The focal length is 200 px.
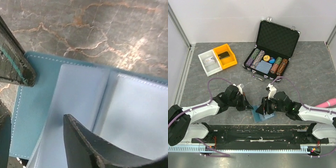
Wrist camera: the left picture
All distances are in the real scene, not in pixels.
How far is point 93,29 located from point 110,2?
2.6 centimetres

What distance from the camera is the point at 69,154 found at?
4.82 inches

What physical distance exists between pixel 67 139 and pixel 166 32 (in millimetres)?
110

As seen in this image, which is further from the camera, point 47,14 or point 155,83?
point 47,14

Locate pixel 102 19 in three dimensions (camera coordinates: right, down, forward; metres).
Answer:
(0.015, -0.058, 0.195)

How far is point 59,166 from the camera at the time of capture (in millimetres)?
182

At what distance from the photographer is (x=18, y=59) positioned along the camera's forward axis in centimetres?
14.9

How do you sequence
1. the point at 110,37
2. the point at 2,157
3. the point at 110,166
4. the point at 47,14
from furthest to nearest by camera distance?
the point at 47,14, the point at 110,37, the point at 2,157, the point at 110,166

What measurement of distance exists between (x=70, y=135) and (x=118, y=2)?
4.98 inches

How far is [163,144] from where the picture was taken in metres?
0.164

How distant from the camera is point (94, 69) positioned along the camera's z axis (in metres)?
0.174

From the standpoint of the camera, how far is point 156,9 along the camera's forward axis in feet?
0.576

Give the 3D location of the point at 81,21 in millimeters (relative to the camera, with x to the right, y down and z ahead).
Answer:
(-4, -60, 204)

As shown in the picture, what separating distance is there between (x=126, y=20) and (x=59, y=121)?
10.1 cm

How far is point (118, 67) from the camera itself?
18.7 centimetres

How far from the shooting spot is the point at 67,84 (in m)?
0.166

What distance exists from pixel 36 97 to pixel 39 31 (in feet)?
0.301

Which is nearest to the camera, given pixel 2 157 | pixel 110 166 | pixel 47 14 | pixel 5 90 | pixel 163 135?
pixel 110 166

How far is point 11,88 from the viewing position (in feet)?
0.810

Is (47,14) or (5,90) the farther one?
(5,90)

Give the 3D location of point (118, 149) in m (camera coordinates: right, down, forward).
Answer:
(0.014, 0.027, 0.088)

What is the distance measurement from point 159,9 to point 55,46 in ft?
0.319

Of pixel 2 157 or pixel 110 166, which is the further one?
pixel 2 157
